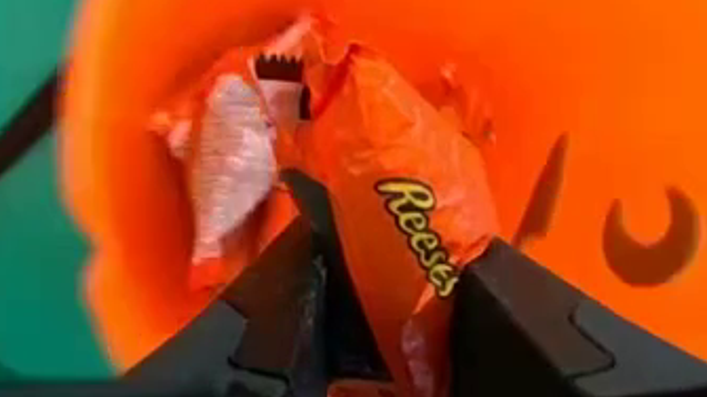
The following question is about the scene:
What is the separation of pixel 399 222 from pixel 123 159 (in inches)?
2.36

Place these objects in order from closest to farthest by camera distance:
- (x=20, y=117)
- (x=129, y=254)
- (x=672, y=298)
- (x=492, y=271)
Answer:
(x=492, y=271), (x=129, y=254), (x=672, y=298), (x=20, y=117)

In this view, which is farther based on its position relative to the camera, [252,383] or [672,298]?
[672,298]

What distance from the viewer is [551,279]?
8.4 centimetres

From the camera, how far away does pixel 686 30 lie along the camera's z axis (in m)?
0.191

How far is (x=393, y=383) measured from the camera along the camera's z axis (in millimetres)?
90

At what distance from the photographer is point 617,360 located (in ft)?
0.218

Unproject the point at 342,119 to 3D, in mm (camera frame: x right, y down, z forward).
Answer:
(-2, -10, 89)

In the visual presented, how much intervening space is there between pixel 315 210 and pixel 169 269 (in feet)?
0.152

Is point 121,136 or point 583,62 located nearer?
point 121,136

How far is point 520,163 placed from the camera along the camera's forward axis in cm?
24.3

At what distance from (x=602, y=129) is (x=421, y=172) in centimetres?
15.3

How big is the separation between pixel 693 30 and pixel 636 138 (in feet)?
0.119

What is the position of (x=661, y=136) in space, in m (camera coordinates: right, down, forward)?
(0.090, -0.019, 0.206)

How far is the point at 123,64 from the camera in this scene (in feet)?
0.398

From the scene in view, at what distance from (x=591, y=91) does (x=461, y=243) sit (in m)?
0.146

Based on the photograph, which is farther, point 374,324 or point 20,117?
point 20,117

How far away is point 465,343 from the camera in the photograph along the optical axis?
0.089 meters

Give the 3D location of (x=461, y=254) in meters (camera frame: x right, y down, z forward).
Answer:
(0.014, 0.007, 0.090)

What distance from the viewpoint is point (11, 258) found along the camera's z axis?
0.229 metres

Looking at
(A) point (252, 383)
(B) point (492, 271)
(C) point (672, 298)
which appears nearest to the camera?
(A) point (252, 383)

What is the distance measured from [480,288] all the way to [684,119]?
0.145m

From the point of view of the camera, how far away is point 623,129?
215 mm
